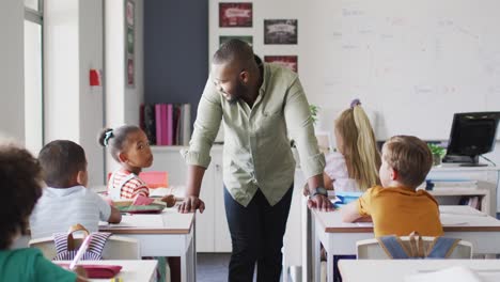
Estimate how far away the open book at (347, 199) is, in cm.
339.5
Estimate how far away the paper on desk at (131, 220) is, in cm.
301.0
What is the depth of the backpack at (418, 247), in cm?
247.1
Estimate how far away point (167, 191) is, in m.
3.97
